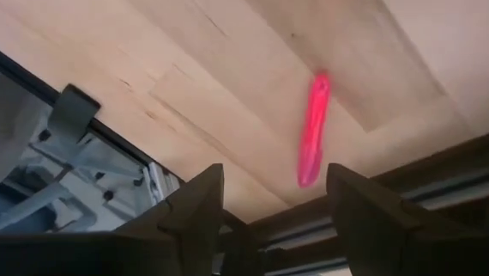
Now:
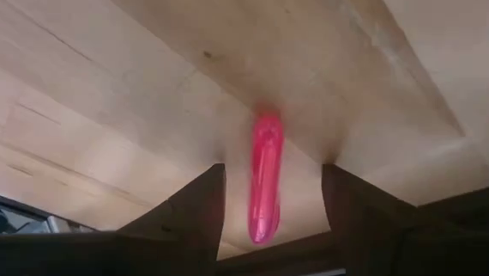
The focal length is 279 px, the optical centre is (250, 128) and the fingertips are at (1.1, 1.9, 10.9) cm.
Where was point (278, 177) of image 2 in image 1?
[324, 122]
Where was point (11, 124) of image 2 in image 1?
[163, 79]
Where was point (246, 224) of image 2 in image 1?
[296, 167]
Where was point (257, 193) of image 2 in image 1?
[309, 133]
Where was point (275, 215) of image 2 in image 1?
[317, 155]
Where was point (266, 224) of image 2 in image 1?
[312, 166]
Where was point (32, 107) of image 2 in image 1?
[181, 67]
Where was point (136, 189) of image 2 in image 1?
[225, 139]
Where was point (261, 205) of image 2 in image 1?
[312, 143]
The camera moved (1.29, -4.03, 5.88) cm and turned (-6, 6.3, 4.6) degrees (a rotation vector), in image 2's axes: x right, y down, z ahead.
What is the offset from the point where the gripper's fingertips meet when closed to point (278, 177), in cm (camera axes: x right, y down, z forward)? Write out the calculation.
Match in image 1: (324, 122)
Lens distortion: small
With the camera's turn undone = (324, 122) rotated by (6, -6.3, -4.6) degrees = (291, 88)
Shift in y = 88 − 177 = -89 px
Pixels from centre = 88 − 128 = -40 px
Depth = (focal length × move down − pixels from centre × move ahead) ÷ shift = (279 × (-4.03) − (-40) × 5.88) ÷ (-89) = (-1124.37 − (-235.2)) ÷ (-89) = -889.17 ÷ (-89) = 10.0 cm
Right of the camera = (x − centre x) × depth ÷ focal length = (278 − 250) × 10.0 ÷ 279 = 1.0 cm
Down from the camera = (y − centre y) × depth ÷ focal length = (177 − 128) × 10.0 ÷ 279 = 1.8 cm
From the fingertips = (right, down, depth) − fingertips = (1.0, 1.8, 10.0) − (1.1, 1.9, 10.9) = (-0.1, -0.1, -0.9) cm
If I closed now, would that point be between the fingertips? yes
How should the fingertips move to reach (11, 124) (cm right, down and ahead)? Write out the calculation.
Match in image 1: (163, 79)
Lens distortion: small
With the camera's turn undone = (163, 79) rotated by (6, -6.3, -4.6) degrees = (120, 54)
Shift in x = 120 − 11 = 109 px
Pixels from centre = 120 − 250 = -130 px
Depth = (focal length × move right − pixels from centre × move ahead) ÷ shift = (279 × 1.29 − (-130) × 5.88) ÷ 109 = (359.91 − (-764.4)) ÷ 109 = 1124.31 ÷ 109 = 10.3 cm
Right of the camera = (x − centre x) × depth ÷ focal length = (11 − 250) × 10.3 ÷ 279 = -8.8 cm
Down from the camera = (y − centre y) × depth ÷ focal length = (124 − 128) × 10.3 ÷ 279 = -0.1 cm
From the fingertips = (right, down, depth) − fingertips = (-8.8, -0.1, 10.3) − (1.1, 1.9, 10.9) = (-9.9, -2.0, -0.6) cm
If I closed now, would that point be between the fingertips? no
